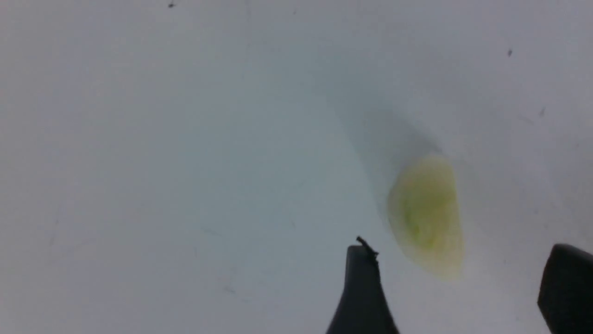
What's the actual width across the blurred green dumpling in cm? 3.8
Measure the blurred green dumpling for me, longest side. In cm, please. 5.8
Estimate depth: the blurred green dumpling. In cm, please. 21.5
